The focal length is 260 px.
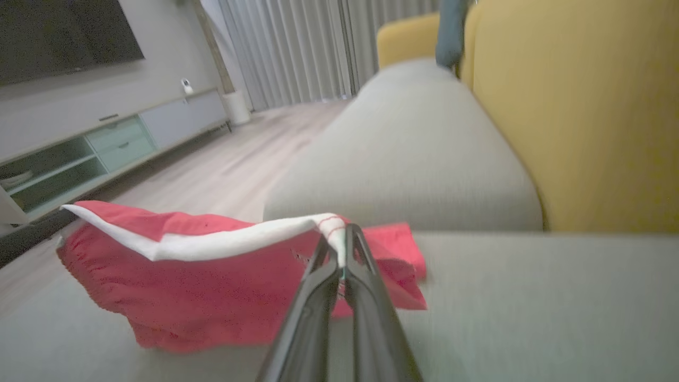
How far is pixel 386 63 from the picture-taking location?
8.013 ft

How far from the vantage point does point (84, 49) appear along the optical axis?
6.062ft

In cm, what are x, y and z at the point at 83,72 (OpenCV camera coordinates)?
(-197.8, -107.8, 190.8)

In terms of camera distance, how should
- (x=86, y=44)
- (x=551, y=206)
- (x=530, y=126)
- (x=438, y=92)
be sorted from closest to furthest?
(x=551, y=206), (x=530, y=126), (x=438, y=92), (x=86, y=44)

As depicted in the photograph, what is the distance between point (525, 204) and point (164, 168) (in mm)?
2663

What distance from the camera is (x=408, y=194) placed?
0.481 metres

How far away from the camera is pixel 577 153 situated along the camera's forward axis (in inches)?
14.44

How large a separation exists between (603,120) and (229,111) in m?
3.435

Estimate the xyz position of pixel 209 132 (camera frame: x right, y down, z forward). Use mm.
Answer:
(-1612, -987, 3217)

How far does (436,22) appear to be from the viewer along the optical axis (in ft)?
6.965

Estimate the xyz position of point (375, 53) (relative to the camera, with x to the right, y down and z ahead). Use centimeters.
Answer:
(43.3, -194.8, 316.7)

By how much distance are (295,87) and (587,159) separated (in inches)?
150.28

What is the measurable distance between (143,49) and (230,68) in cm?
122.3

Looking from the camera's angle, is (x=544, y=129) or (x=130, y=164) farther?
(x=130, y=164)

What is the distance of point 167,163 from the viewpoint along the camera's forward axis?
2.399 m

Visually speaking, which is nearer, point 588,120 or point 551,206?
point 588,120

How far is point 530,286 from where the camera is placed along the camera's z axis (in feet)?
0.754

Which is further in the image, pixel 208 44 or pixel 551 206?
pixel 208 44

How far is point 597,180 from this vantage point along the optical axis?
346 mm

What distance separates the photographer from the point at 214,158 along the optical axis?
221.2 cm

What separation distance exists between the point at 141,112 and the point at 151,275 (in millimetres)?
2471

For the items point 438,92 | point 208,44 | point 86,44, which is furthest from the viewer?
point 208,44

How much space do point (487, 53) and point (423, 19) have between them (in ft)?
5.536
